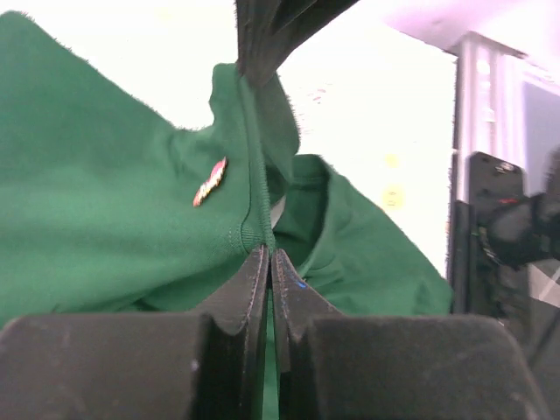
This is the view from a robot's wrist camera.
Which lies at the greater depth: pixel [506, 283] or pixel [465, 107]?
pixel [465, 107]
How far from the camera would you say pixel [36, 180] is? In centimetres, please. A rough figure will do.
around 26 cm
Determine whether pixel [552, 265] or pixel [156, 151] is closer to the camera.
pixel [156, 151]
